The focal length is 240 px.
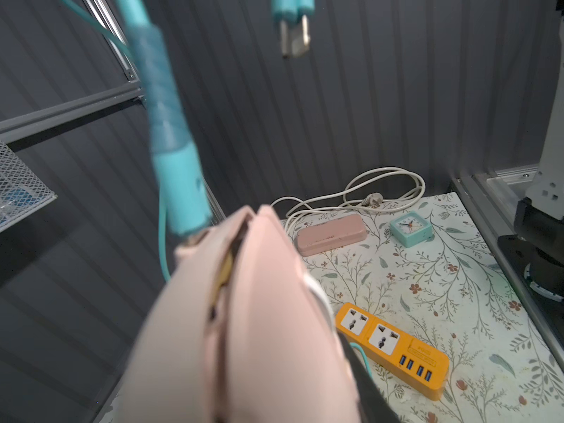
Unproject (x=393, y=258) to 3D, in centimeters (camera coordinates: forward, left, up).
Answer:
(48.7, -22.8, -9.0)

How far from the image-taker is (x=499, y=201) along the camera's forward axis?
19.86 inches

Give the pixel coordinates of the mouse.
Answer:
(254,329)

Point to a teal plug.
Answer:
(181,190)

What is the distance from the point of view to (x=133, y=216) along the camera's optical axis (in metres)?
0.59

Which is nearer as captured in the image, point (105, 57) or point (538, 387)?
point (538, 387)

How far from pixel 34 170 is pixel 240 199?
49.2cm

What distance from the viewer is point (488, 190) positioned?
1.763 feet

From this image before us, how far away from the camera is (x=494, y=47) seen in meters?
0.45

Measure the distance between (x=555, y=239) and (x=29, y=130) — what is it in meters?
0.79

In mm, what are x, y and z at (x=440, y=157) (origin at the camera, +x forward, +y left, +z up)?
(585, -391, 125)

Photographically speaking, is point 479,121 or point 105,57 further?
point 105,57

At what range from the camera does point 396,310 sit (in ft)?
1.33

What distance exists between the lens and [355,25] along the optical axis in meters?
0.48

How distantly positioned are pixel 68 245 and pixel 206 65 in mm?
481

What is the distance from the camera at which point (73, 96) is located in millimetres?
500

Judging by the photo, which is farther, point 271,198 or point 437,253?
point 271,198

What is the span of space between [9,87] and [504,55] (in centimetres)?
90.3

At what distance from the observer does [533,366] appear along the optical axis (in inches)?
11.61
